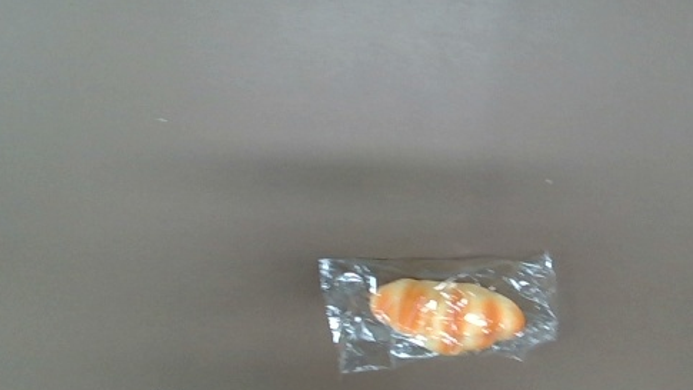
The lateral shift required before the jaws line up with the wrapped roll is 0.064 m right.
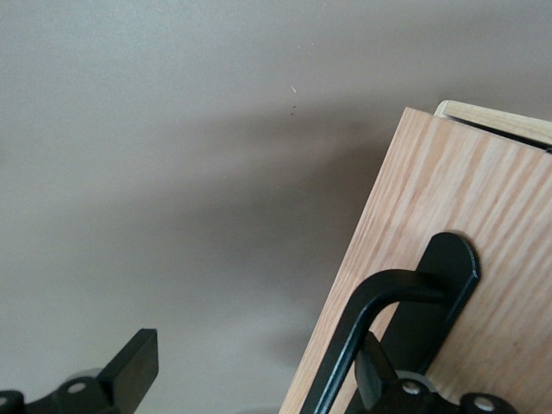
The lateral shift required before the jaws line up with the black handle located at (x=379, y=297) is 0.052 m right.
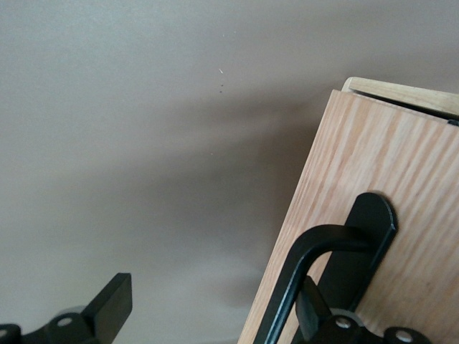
The lateral shift required before the jaws line up with the black bar handle located at (x=301, y=265) is 0.045 m right.
